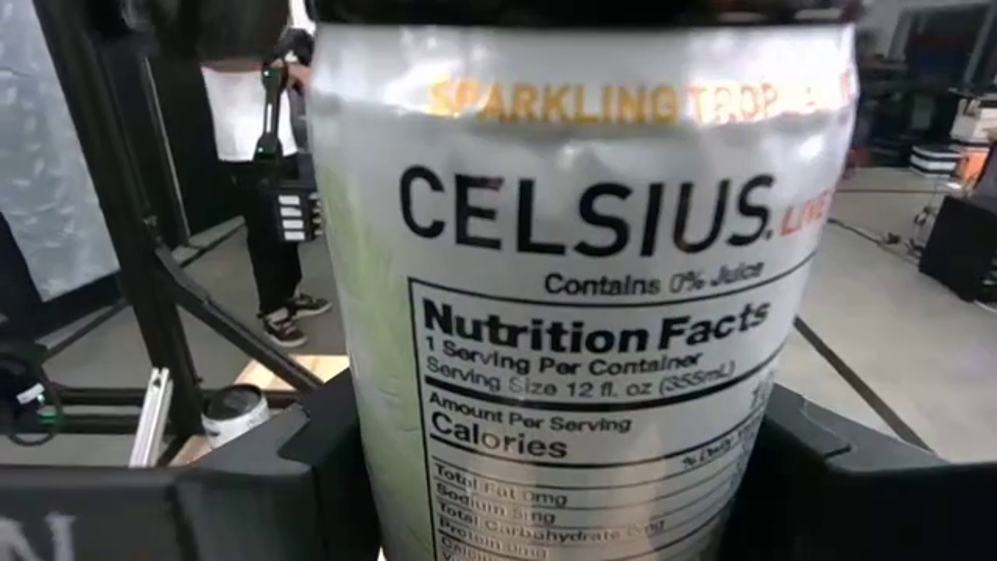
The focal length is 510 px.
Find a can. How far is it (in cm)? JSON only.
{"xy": [580, 155], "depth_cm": 4.2}
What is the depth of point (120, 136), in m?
0.52
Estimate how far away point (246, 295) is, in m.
2.82
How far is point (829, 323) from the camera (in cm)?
254.4
